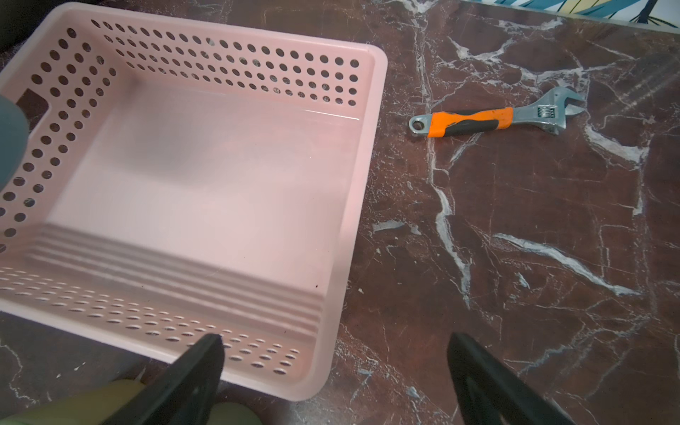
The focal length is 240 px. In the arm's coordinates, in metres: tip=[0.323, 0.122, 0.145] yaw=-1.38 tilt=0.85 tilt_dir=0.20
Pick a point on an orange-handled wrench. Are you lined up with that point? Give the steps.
Orange-handled wrench: pixel (492, 119)
Spot straight below the gripper: (335, 335)
Error right in the picture ≈ 0.174 m
Error up in the picture ≈ 0.202 m
Picture right, in the arm's axes = (cos(yaw), sin(yaw)) = (cos(-1.38), sin(-1.38)) = (0.190, -0.982)
Picture up, in the arm's axes = (-sin(yaw), cos(yaw)) = (0.982, 0.190)
Move = error right * picture right + error up * picture up = 0.174 * (0.190, -0.982) + 0.202 * (0.982, 0.190) = (0.231, -0.132) m
New position = tip + move = (0.323, 0.122) + (0.231, -0.132) = (0.554, -0.010) m
Length of the move = sqrt(0.231^2 + (-0.132)^2) = 0.266 m
Lined up (within 0.02 m)? 0.266 >= 0.02, so no
